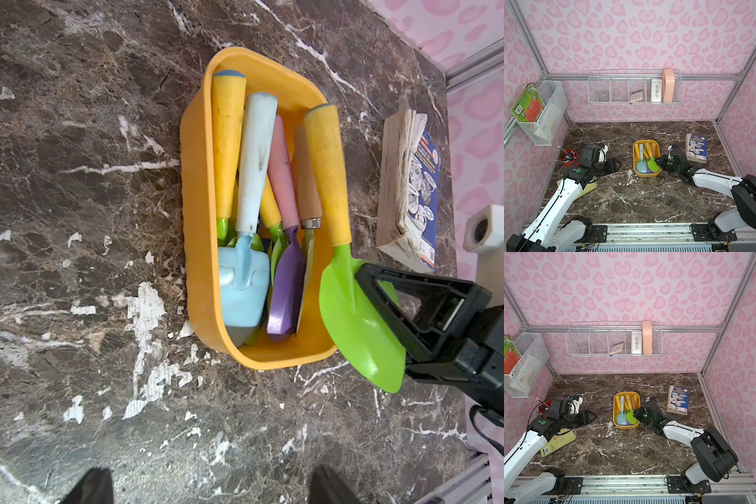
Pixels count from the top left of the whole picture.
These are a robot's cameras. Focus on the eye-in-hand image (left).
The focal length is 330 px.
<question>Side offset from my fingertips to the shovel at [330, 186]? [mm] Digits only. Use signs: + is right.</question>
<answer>+116</answer>
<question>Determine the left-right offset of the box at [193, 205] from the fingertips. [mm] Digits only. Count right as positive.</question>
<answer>-14</answer>
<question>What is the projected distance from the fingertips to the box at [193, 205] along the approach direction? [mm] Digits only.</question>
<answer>215</answer>
